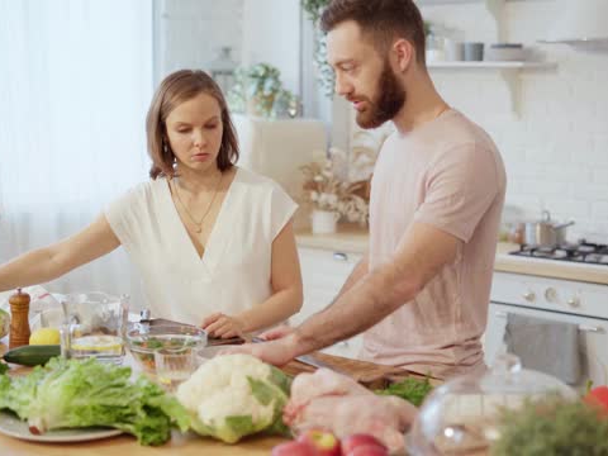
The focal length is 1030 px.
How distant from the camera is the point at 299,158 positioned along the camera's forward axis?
496 centimetres

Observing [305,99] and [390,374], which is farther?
[305,99]

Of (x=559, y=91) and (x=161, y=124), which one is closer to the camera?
(x=161, y=124)

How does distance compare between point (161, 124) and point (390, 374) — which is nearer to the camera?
point (390, 374)

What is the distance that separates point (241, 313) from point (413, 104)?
28.9 inches

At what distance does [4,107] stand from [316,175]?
1.45 meters

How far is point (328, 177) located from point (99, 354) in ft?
9.12

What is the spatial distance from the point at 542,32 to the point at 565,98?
308 millimetres

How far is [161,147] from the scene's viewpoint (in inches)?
112

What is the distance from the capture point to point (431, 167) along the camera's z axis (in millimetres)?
2371

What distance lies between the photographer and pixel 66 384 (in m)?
1.78

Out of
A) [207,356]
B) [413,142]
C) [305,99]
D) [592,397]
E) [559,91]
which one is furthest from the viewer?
[305,99]

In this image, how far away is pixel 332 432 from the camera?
164cm

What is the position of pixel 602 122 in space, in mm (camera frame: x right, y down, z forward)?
(1288, -457, 4430)

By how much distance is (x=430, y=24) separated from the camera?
484 centimetres

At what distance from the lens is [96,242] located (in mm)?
2868

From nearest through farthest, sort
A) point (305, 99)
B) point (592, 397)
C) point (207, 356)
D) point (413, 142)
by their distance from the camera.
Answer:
point (592, 397) → point (207, 356) → point (413, 142) → point (305, 99)

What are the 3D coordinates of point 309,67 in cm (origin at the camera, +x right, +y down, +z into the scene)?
(3, -83, 530)

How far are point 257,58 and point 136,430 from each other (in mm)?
3853

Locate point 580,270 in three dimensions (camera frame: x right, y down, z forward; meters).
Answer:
(1.04, 0.16, 3.85)

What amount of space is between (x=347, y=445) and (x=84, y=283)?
11.5 ft

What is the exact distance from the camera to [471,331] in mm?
2415

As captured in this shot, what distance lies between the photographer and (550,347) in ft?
12.8
